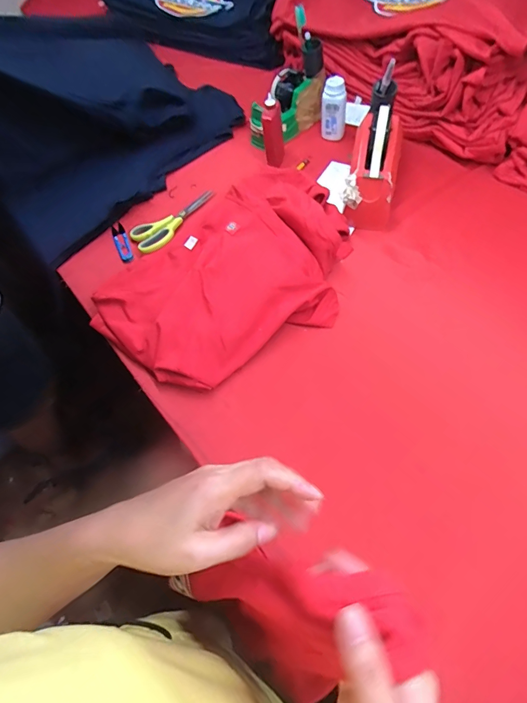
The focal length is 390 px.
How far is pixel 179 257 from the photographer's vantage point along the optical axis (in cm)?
62.8

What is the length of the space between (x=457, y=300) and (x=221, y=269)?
35.1 centimetres

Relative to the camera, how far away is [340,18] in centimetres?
74.2

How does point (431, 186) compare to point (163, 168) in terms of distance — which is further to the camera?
point (163, 168)

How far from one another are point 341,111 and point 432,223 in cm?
28.8

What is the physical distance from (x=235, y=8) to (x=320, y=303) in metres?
0.961

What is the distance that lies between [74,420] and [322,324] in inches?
47.55

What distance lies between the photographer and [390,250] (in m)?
0.622

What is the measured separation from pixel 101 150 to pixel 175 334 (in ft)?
2.376

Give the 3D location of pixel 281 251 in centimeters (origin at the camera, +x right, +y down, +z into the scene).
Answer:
(2.8, -15.0, 58.4)

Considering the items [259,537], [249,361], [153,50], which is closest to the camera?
[259,537]

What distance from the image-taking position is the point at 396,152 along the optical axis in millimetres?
650

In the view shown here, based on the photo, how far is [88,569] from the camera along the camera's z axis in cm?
27.6

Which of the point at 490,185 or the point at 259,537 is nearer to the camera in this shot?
the point at 259,537

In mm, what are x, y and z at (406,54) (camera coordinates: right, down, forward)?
(250, -520, 682)

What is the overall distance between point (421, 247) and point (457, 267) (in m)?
0.063

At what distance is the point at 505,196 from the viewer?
2.149 ft

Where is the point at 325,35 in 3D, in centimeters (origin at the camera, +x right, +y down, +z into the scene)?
(11.7, -59.7, 73.6)

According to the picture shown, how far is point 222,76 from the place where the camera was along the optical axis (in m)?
0.979

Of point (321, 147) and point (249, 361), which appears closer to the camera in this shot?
point (249, 361)

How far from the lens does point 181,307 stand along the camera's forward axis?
21.94 inches

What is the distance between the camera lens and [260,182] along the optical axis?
65.1 cm

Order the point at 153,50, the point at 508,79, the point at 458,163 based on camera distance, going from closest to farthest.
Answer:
the point at 508,79, the point at 458,163, the point at 153,50
